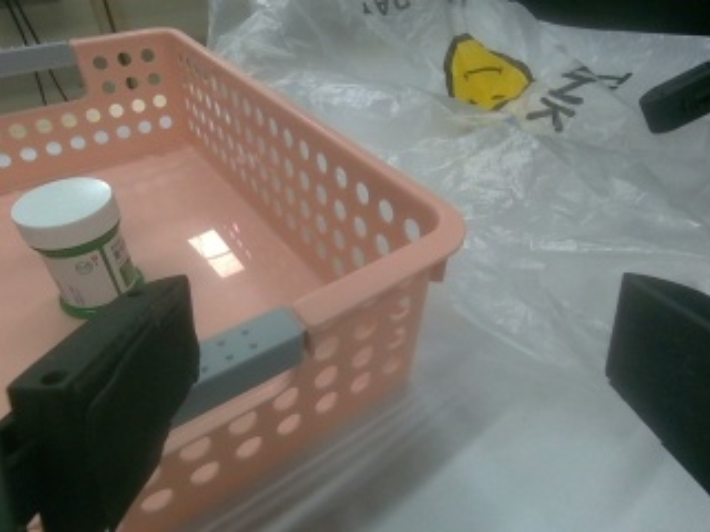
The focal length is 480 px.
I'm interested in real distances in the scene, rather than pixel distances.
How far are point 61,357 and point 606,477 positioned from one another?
0.188 m

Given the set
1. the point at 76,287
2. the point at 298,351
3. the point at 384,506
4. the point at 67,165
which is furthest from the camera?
the point at 67,165

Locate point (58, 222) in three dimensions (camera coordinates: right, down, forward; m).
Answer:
(-0.121, -0.018, 0.195)

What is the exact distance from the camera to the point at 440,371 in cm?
21.3

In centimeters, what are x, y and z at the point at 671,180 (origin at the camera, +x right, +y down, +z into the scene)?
(22.3, -6.0, 33.7)

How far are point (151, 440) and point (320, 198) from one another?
0.523ft

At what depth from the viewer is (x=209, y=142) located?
1.077 feet

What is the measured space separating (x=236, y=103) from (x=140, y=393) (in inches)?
8.88

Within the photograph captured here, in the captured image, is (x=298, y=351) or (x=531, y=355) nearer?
(x=298, y=351)

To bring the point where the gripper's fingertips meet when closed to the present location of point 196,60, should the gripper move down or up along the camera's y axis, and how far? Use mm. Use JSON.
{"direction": "up", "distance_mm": 135}

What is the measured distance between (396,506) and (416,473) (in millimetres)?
15

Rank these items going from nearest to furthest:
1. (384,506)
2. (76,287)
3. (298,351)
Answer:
(298,351), (384,506), (76,287)

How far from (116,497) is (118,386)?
15 mm

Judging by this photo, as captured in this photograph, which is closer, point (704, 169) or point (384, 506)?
point (384, 506)

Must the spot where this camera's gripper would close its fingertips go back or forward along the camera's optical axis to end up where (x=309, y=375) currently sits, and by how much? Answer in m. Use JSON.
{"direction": "forward", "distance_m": 0.039}

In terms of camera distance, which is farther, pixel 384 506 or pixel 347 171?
pixel 347 171

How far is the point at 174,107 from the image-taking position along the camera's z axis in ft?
1.143

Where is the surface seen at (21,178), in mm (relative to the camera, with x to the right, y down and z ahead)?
(-220, -58, 315)

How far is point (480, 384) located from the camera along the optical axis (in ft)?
0.684

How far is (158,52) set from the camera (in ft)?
1.067

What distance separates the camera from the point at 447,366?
8.48 inches

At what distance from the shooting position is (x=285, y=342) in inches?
4.60

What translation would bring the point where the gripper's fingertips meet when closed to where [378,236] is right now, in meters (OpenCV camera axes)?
(0.000, -0.019, 0.077)

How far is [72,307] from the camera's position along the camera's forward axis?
22.7 cm

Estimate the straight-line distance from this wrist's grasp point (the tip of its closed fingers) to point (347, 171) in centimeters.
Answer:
9.3

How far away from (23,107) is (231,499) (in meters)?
1.455

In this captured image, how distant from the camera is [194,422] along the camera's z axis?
139 mm
